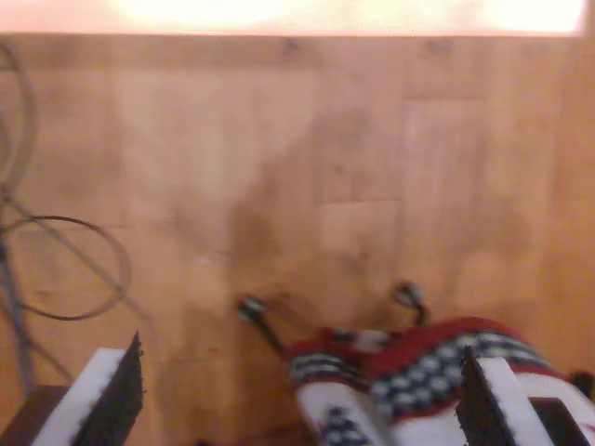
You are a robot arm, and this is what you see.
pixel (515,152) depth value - 0.457 m
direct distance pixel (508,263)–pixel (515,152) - 0.101 m
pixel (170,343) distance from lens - 0.444 m
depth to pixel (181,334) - 0.444 m
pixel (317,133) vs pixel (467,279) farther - pixel (467,279)
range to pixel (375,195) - 0.441 m
